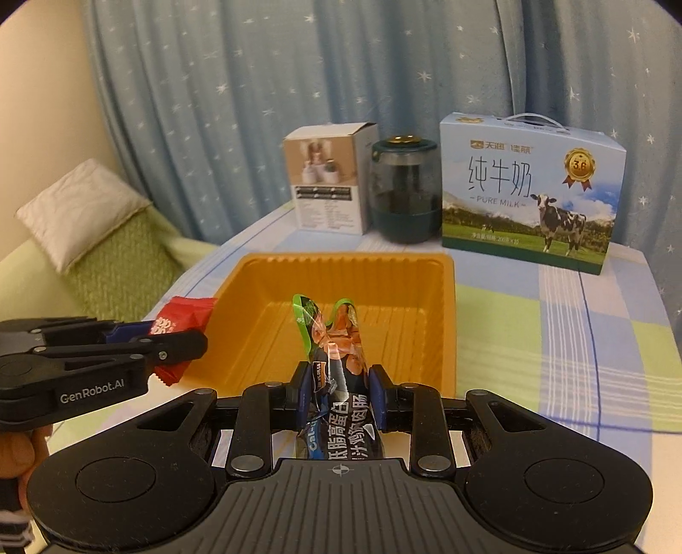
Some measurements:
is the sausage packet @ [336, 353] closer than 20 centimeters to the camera yes
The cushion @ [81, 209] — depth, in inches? 31.4 inches
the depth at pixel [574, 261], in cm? 39.1 centimeters
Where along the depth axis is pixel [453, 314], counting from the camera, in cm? 28.3 centimeters
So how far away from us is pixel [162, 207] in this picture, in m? 1.203 meters
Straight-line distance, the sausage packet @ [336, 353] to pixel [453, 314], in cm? 17.8 centimeters
